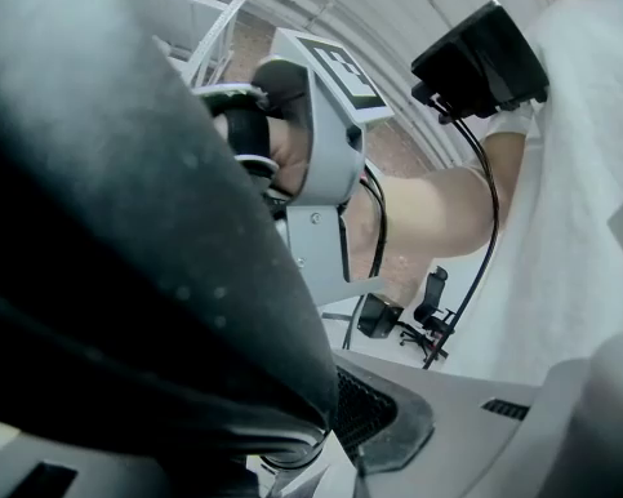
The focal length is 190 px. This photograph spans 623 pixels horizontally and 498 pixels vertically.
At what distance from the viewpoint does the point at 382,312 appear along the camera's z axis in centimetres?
228.9

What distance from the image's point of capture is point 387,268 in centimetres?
275.4

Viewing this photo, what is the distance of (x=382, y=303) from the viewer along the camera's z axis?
234.4 centimetres

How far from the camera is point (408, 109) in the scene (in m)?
2.12

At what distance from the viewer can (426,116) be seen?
210.6 cm

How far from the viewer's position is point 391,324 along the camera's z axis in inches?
95.62

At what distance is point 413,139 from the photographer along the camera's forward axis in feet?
8.36

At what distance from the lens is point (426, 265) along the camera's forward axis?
11.062 feet
